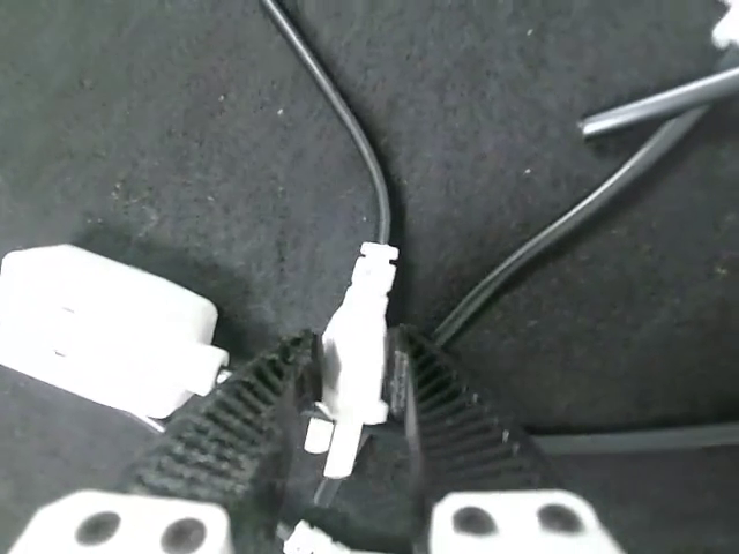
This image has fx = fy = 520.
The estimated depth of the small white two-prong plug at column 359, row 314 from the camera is 12.2 centimetres.
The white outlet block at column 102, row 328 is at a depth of 12.6 centimetres.
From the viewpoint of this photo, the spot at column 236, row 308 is 13.9 centimetres away.
